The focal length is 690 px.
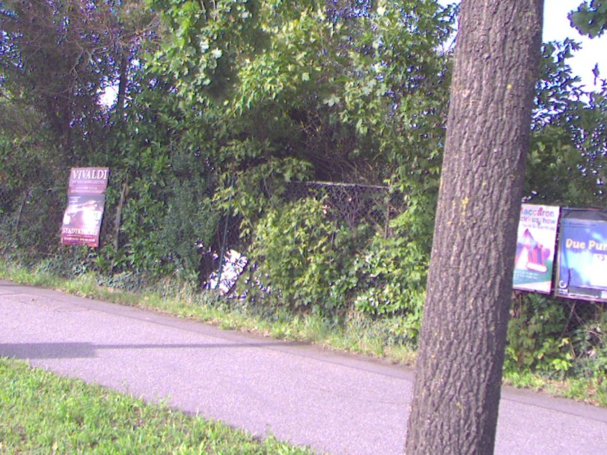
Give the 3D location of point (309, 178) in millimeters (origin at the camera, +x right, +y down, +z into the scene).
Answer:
(63, -593, 8590)

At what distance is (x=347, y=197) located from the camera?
933cm

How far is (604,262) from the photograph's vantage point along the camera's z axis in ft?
22.4

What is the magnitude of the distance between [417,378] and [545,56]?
194 inches

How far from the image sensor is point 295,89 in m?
7.51

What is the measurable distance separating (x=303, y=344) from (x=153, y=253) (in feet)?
9.80

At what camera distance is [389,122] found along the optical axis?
24.4 feet

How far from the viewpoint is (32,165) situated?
37.5ft

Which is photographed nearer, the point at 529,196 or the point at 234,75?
the point at 529,196

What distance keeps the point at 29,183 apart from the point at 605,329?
8.69 metres

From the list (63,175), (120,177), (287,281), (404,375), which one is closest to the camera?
(404,375)

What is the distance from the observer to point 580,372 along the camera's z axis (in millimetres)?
6864

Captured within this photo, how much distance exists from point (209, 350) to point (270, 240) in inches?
68.2

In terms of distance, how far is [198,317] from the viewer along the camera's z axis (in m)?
8.72

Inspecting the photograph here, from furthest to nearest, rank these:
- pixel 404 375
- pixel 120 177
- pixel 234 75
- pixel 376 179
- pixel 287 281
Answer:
pixel 120 177 > pixel 376 179 > pixel 287 281 > pixel 404 375 > pixel 234 75

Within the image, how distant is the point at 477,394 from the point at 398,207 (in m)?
3.54

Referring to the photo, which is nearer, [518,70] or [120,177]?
[518,70]

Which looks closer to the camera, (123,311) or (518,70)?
(518,70)

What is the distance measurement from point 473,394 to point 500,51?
15.0 ft

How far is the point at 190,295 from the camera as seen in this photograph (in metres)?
9.27

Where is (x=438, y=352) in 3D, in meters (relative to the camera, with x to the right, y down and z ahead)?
(1.45, 1.30, 7.49)

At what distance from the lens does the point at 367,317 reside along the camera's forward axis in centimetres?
803

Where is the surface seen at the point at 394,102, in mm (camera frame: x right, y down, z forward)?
(1028, -1380, 7981)
